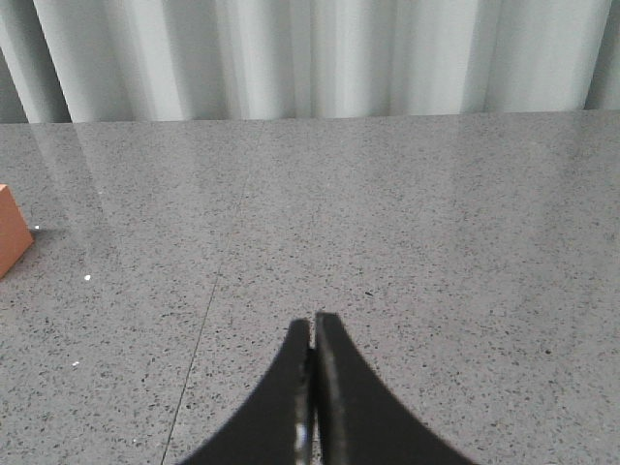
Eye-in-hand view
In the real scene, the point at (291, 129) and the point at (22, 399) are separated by 17.5 inches, point to point.
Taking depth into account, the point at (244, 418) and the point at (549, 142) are 23.8 inches apart.
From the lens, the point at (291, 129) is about 25.4 inches away.
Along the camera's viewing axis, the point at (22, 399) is 12.0 inches out.
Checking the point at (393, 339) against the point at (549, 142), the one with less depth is the point at (393, 339).
